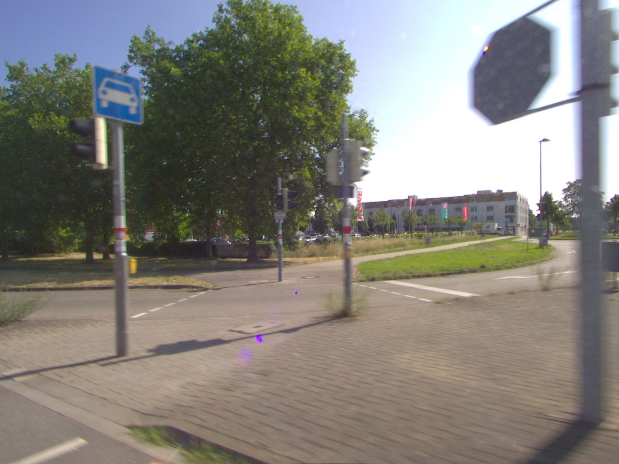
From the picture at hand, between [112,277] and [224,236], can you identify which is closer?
[112,277]

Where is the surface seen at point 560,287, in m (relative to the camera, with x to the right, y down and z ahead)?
(6.73, 1.42, 9.79)

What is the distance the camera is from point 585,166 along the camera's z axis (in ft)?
9.04

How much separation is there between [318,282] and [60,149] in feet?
75.8

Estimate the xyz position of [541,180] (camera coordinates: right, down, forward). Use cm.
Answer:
(1893, -401, 2997)

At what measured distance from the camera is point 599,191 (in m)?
2.70

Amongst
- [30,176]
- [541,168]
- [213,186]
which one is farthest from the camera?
[541,168]

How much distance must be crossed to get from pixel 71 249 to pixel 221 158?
37909 mm

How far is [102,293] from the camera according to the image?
11.3m

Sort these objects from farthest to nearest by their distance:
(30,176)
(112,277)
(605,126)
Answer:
(30,176) → (112,277) → (605,126)

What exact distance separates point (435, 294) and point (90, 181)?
2525 cm

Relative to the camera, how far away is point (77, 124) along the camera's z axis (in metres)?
4.77

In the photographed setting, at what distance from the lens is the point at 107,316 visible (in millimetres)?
7843

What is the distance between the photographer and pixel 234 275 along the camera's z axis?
16.1 m

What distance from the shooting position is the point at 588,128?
274 centimetres

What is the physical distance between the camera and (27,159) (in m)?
27.7

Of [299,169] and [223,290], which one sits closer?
[223,290]

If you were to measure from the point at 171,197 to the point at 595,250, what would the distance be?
73.2 ft

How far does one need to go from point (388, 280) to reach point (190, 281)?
23.4 ft

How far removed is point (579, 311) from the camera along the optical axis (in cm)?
670

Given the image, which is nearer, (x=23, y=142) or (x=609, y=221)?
(x=609, y=221)

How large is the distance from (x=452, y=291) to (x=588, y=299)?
311 inches

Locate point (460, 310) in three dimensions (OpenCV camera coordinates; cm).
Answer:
(297, 148, 727)
